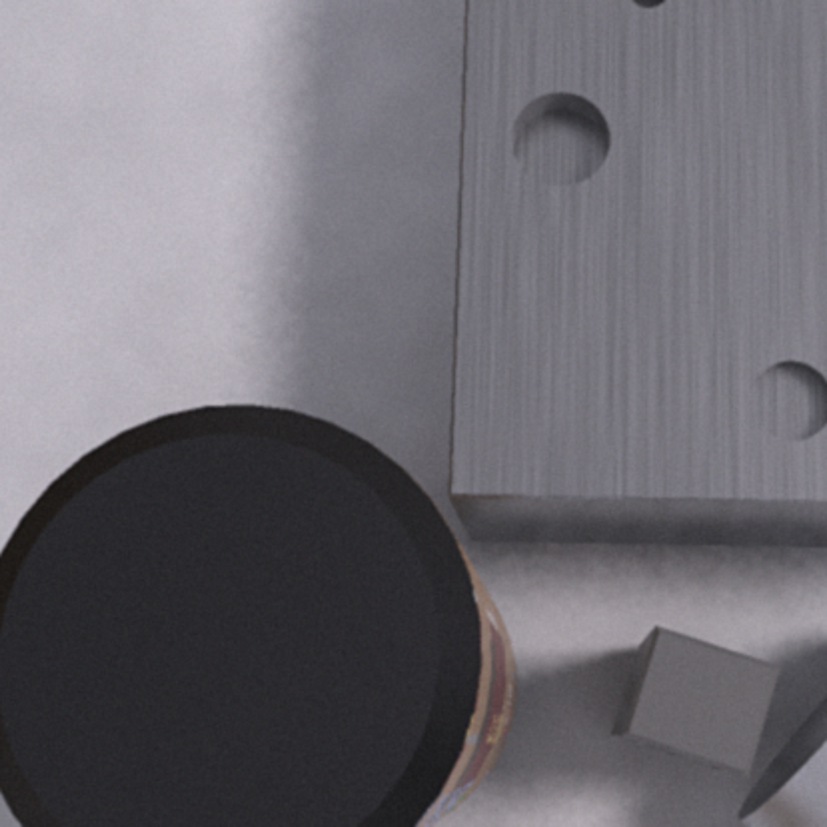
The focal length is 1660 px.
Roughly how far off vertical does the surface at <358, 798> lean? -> ~90 degrees
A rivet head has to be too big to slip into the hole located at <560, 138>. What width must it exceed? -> ~1.6 cm
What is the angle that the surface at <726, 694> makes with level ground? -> ~0 degrees
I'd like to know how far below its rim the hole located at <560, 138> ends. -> ~0.7 cm
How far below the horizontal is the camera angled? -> ~78 degrees
